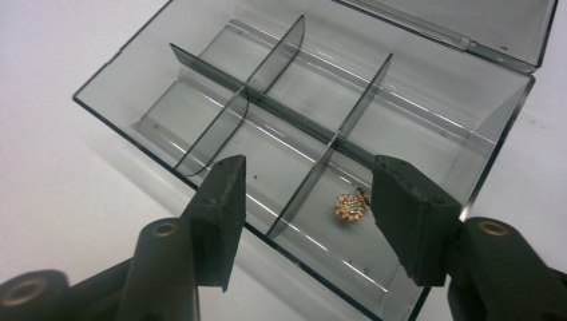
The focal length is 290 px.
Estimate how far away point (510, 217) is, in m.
0.14
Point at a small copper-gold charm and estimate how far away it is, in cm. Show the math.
Pixel: (351, 205)
Opposite edges: (347, 195), (357, 219)
Apparent span = sqrt((357 - 347)^2 + (219 - 195)^2) = 26 px
True span ≈ 1.3 cm
Depth = focal length * true span / apparent span = 290 * 1.3 / 26 = 14.5 cm
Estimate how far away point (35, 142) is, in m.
0.20
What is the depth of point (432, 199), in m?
0.07
